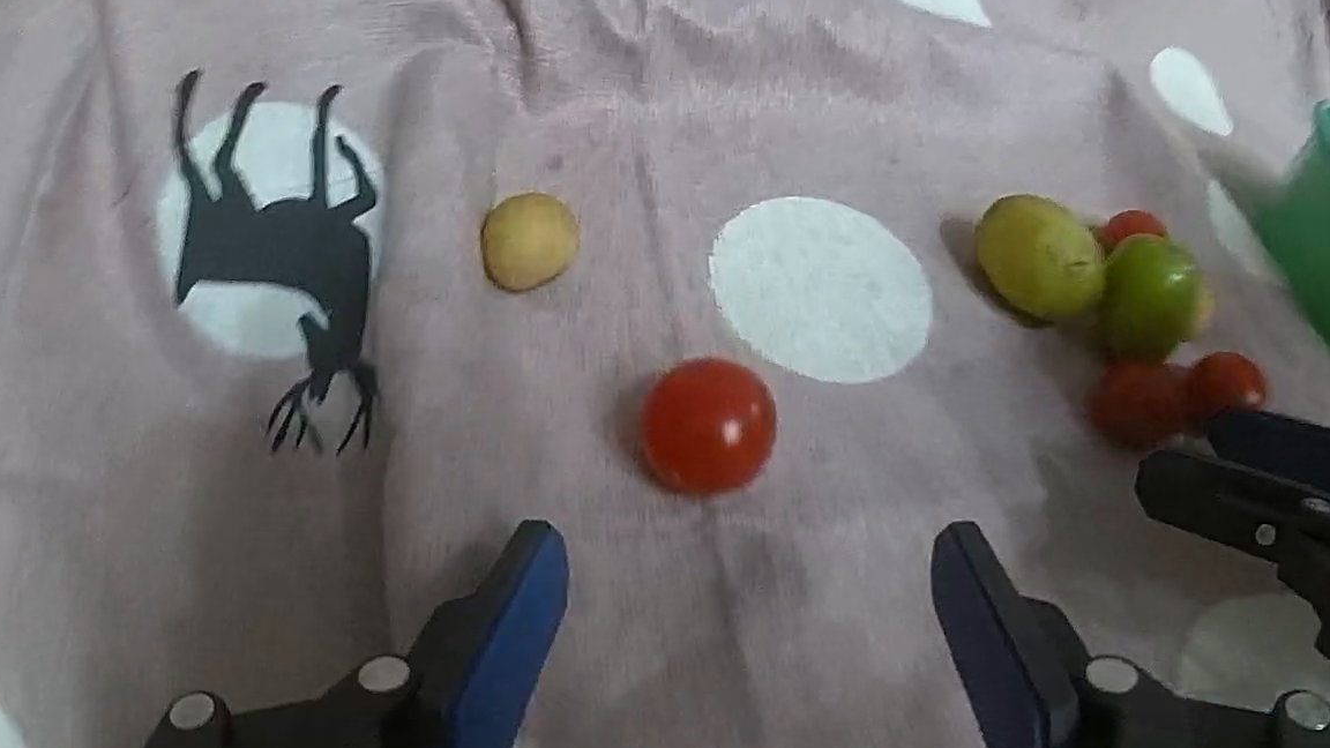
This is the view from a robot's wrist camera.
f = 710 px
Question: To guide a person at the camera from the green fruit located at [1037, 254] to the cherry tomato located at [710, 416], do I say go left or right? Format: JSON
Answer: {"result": "left"}

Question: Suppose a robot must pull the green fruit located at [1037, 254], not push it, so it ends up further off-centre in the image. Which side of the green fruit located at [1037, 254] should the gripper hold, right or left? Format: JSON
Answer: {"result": "right"}

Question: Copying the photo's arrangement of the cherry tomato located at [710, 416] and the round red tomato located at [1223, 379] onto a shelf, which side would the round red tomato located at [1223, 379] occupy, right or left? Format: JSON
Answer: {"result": "right"}

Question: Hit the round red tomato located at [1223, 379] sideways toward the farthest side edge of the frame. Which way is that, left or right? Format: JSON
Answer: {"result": "left"}

